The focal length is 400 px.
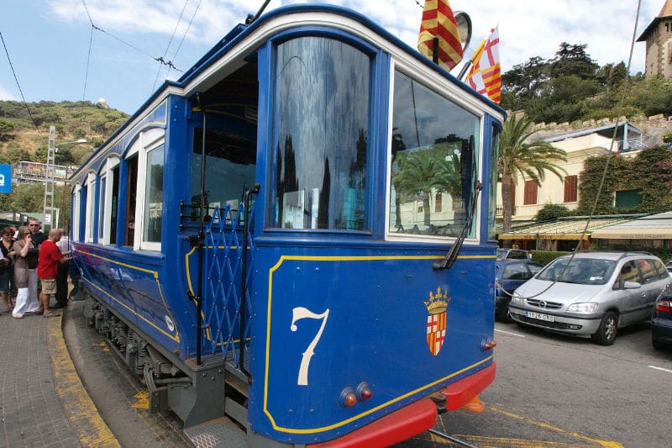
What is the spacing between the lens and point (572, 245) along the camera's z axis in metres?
25.4

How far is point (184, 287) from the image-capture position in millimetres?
3000

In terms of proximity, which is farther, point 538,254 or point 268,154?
point 538,254

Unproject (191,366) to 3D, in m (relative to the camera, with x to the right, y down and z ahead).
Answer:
(-1.04, 1.03, 2.91)

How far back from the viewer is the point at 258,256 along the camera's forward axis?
216 centimetres

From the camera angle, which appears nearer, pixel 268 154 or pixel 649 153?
pixel 268 154

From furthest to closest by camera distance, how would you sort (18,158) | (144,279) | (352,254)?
1. (18,158)
2. (144,279)
3. (352,254)

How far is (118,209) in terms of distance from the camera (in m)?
4.17

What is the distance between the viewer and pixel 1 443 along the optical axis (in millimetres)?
3373

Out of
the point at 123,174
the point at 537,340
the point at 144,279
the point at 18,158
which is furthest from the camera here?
the point at 18,158

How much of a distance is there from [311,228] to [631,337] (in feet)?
29.7

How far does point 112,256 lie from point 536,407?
4935mm

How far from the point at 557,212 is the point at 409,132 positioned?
1216 inches

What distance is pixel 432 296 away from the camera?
8.79 feet

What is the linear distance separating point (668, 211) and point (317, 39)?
30.4 meters

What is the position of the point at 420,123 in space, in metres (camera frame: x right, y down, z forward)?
(0.55, -0.65, 2.64)

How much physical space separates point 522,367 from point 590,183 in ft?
88.3

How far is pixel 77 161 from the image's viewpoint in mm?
69938

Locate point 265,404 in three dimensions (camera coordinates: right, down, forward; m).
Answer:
(-0.37, 0.94, 2.11)

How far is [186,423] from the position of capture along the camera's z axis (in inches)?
110

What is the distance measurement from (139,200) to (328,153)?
84.1 inches

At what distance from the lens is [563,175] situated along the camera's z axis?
29.8m

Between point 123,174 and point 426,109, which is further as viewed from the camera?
point 123,174
